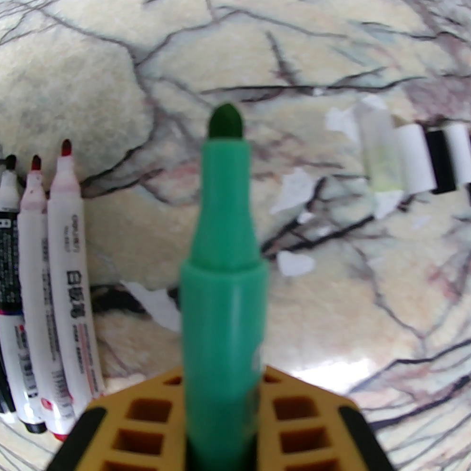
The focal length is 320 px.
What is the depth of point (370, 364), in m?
0.13
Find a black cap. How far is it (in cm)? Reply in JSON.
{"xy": [32, 427], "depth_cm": 10.0}
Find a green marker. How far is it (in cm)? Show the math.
Position in the image: (224, 273)
Endpoints: (180, 286), (267, 288)
Size in pixels = √((267 - 180)² + (288 - 286)²) = 87 px
Real size ≈ 1.3 cm
Depth = focal length × real size / size in pixels = 320 × 1.3 / 87 = 4.8 cm
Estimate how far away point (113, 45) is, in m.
0.13
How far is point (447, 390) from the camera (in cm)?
12.8
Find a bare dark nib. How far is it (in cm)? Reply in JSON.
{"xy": [224, 123], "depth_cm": 4.9}
